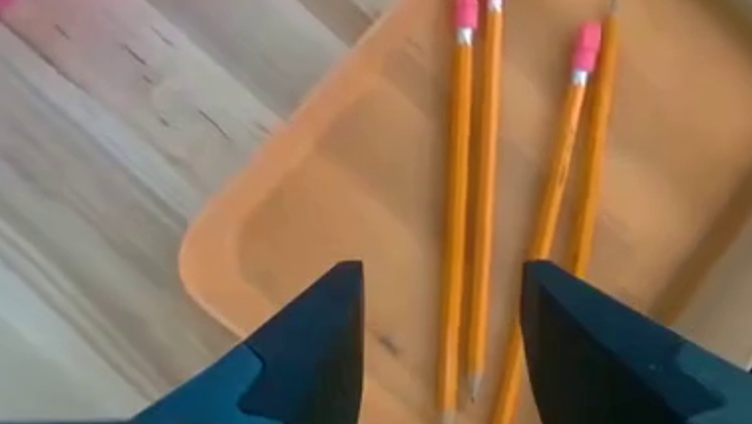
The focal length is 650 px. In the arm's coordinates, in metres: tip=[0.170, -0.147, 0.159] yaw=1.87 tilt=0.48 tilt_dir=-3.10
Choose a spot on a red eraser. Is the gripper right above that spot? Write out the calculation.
Red eraser: pixel (468, 4)
Spot straight below the gripper: (362, 260)
Offset right in the picture ≈ 0.044 m
Offset up in the picture ≈ 0.113 m
Picture right, in the arm's axes = (cos(yaw), sin(yaw)) = (cos(1.87), sin(1.87)) = (-0.295, 0.956)
Picture up, in the arm's axes = (-sin(yaw), cos(yaw)) = (-0.956, -0.295)
Move = offset right × picture right + offset up × picture up = 0.044 × (-0.295, 0.956) + 0.113 × (-0.956, -0.295) = (-0.121, 0.009) m
Target = tip + move = (0.170, -0.147) + (-0.121, 0.009) = (0.049, -0.138) m
Length of the move = √((-0.121)² + 0.009²) = 0.121 m
Lined up (within 0.02 m)? 0.121 ≥ 0.02, so no
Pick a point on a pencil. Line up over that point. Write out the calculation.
Pencil: pixel (587, 44)
Spot straight below the gripper: (362, 260)
Offset right in the picture ≈ 0.103 m
Offset up in the picture ≈ 0.100 m
Picture right, in the arm's axes = (cos(yaw), sin(yaw)) = (cos(1.87), sin(1.87)) = (-0.295, 0.956)
Picture up, in the arm's axes = (-sin(yaw), cos(yaw)) = (-0.956, -0.295)
Move = offset right × picture right + offset up × picture up = 0.103 × (-0.295, 0.956) + 0.100 × (-0.956, -0.295) = (-0.126, 0.069) m
Target = tip + move = (0.170, -0.147) + (-0.126, 0.069) = (0.044, -0.078) m
Length of the move = √((-0.126)² + 0.069²) = 0.144 m
Lined up already (within 0.02 m)? 0.144 ≥ 0.02, so no
